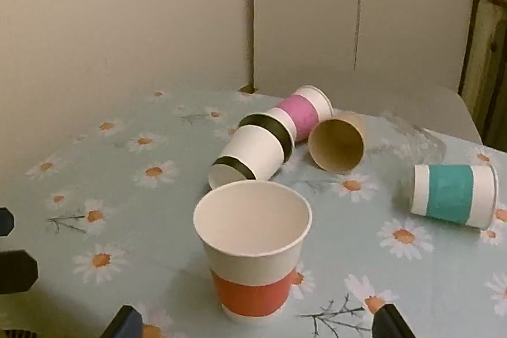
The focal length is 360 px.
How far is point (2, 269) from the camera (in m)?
0.12
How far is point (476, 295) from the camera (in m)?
0.28
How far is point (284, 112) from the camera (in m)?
0.45
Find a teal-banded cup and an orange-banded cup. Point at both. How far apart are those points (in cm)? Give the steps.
Teal-banded cup: pixel (460, 194), depth ≈ 31.9 cm
Orange-banded cup: pixel (251, 225), depth ≈ 22.9 cm
Difference across the image ≈ 21.3 cm
Depth difference = 31.9 − 22.9 = 9.0 cm
Straight-line distance = √(difference across the image² + depth difference²) = √(21.3² + 9.0²) = 23.1 cm
